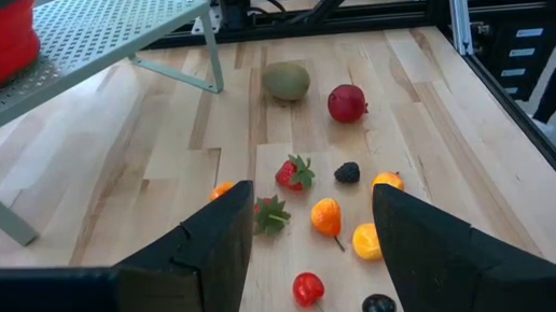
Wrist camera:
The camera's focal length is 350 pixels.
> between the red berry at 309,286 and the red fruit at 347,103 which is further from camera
the red fruit
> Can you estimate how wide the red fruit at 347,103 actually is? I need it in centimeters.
4.6 cm
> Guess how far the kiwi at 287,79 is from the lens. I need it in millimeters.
467 mm
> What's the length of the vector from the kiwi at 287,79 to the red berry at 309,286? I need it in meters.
0.275 m
